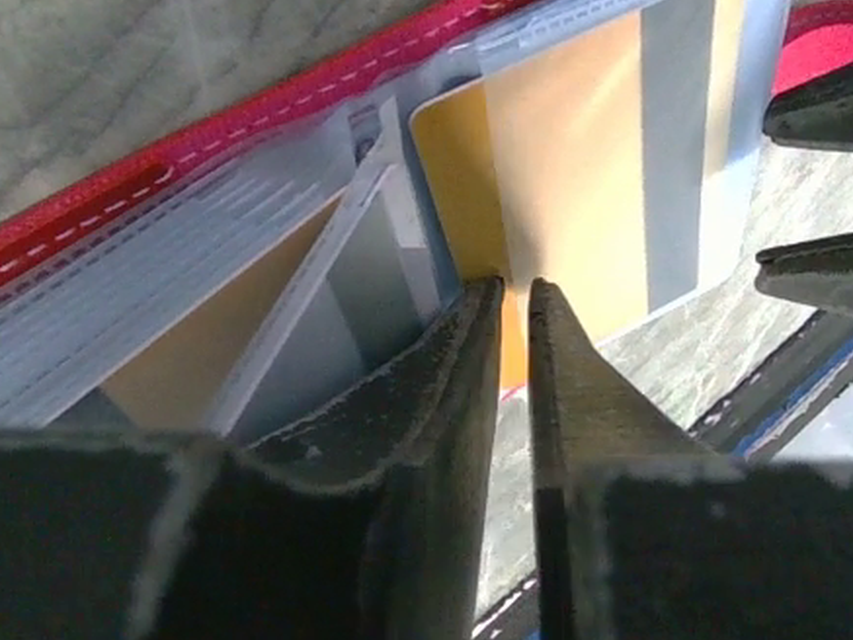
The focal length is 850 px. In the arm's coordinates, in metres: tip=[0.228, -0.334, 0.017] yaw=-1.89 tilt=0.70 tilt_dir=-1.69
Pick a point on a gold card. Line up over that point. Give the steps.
Gold card: at (561, 162)
Where the gripper would land: (511, 294)
Error right in the image ≈ 0.007 m
Error up in the image ≈ 0.029 m
Image right, in the arm's axes = (cos(yaw), sin(yaw)) = (cos(-1.89), sin(-1.89)) = (-0.314, -0.949)
Image up, in the arm's axes = (-sin(yaw), cos(yaw)) = (0.949, -0.314)
Move = error right × image right + error up × image up = 0.007 × (-0.314, -0.949) + 0.029 × (0.949, -0.314) = (0.025, -0.016) m
Target = tip + move = (0.228, -0.334) + (0.025, -0.016) = (0.253, -0.350) m
Distance to move = √(0.025² + (-0.016)²) = 0.030 m
Already lined up (within 0.02 m)? 0.030 ≥ 0.02, so no
